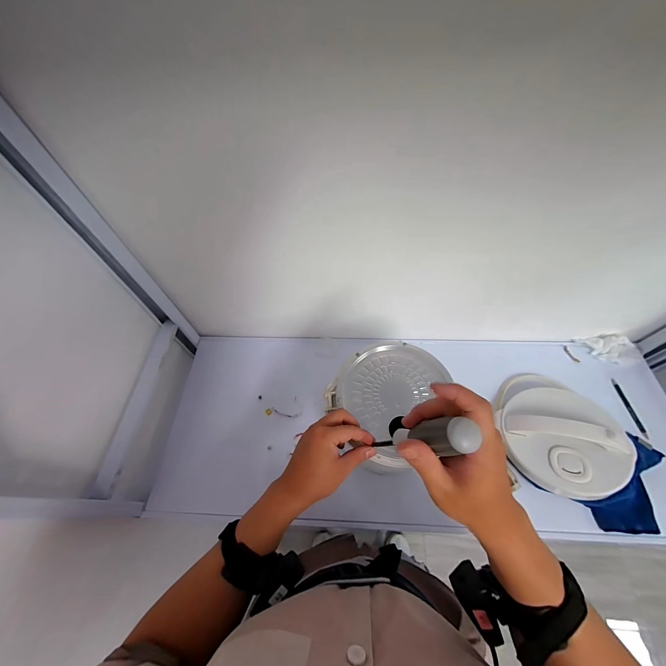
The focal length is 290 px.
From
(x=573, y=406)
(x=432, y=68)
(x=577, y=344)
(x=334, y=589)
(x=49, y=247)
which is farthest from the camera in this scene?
(x=577, y=344)

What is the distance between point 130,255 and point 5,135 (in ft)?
0.673

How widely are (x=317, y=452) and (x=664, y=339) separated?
2.843 feet

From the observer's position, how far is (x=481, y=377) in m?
0.759

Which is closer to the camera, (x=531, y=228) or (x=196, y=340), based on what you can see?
(x=531, y=228)

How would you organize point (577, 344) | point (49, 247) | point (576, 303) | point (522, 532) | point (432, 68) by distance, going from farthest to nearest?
point (577, 344)
point (576, 303)
point (432, 68)
point (49, 247)
point (522, 532)

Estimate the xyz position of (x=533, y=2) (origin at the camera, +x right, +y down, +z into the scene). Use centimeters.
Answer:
(28.3, -46.6, 40.6)

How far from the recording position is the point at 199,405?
67.4 cm

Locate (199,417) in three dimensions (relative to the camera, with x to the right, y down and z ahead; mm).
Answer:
(-306, 195, 662)

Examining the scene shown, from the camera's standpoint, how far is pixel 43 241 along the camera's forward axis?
409 mm

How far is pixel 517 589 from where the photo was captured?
259 millimetres

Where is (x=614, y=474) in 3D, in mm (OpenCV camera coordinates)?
(482, 242, 493)

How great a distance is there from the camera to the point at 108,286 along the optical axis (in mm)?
526

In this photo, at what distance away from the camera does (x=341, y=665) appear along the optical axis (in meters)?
0.234

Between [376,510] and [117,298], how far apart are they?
0.657 metres

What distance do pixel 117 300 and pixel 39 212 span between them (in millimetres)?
183

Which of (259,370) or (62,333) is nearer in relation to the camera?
(62,333)

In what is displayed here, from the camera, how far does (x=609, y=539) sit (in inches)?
20.25

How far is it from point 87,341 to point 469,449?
0.608m

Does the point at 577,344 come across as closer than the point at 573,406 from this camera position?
No

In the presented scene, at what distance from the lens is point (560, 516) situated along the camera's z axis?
559 millimetres

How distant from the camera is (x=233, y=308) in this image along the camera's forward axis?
0.687m

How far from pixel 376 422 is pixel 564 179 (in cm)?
54.2
